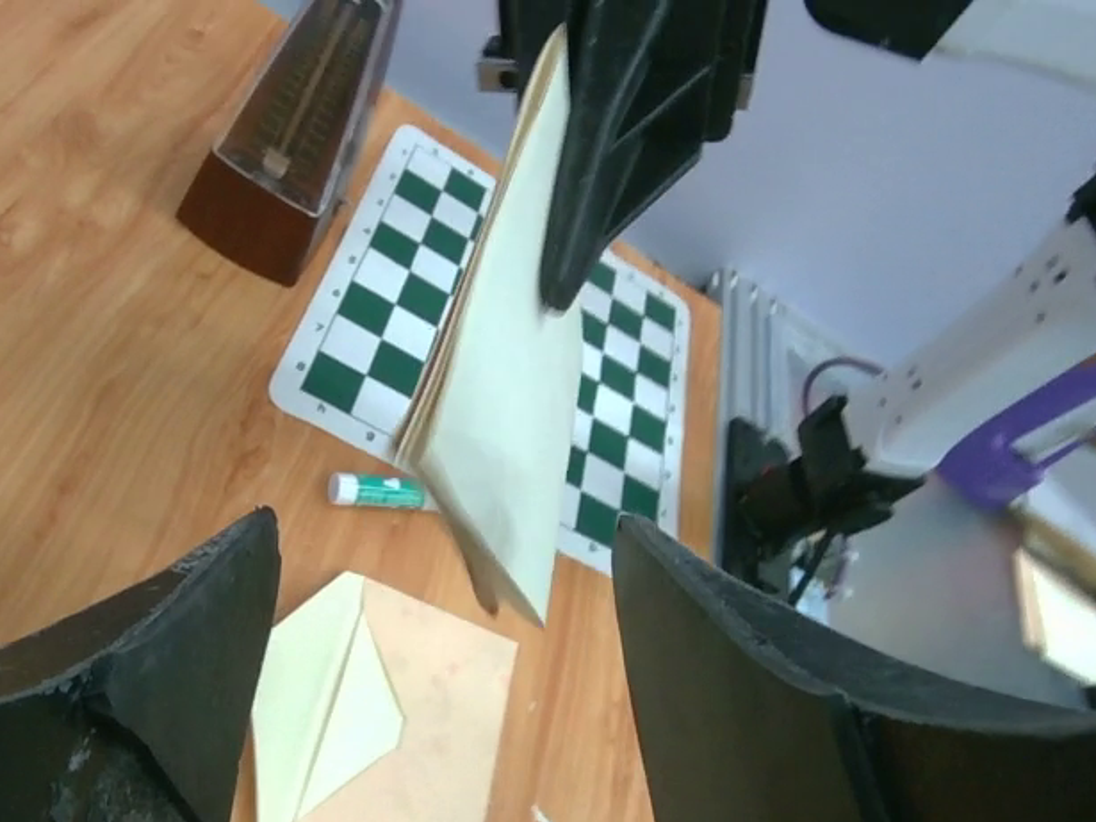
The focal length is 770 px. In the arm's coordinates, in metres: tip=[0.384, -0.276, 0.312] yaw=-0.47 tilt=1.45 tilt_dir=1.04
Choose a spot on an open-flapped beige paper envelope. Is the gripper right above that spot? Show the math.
Open-flapped beige paper envelope: at (483, 432)
Spot straight below the gripper: (444, 525)
Offset right in the image ≈ 0.000 m
Offset up in the image ≈ 0.013 m
Image right, in the arm's axes = (cos(yaw), sin(yaw)) = (cos(-0.47), sin(-0.47)) = (0.892, -0.453)
Image up, in the arm's axes = (-sin(yaw), cos(yaw)) = (0.453, 0.892)
Move = offset right * image right + offset up * image up = 0.000 * (0.892, -0.453) + 0.013 * (0.453, 0.892) = (0.006, 0.012) m
New position = tip + move = (0.384, -0.276) + (0.006, 0.012) = (0.390, -0.264) m
Length of the move = sqrt(0.006^2 + 0.012^2) = 0.013 m
Lined up (within 0.02 m)? 0.013 < 0.02, so yes
